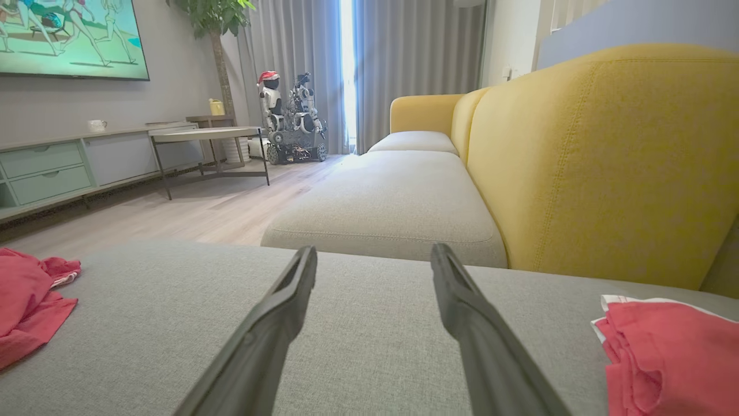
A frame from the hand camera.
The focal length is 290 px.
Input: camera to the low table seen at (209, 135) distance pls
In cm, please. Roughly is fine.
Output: approx. 197 cm
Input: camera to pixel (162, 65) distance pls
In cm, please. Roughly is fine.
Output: approx. 260 cm
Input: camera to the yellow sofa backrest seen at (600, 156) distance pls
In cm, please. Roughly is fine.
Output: approx. 41 cm
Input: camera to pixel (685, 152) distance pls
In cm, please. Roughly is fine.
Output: approx. 38 cm
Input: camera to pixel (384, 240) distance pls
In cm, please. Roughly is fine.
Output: approx. 60 cm
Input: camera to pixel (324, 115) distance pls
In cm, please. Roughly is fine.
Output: approx. 364 cm
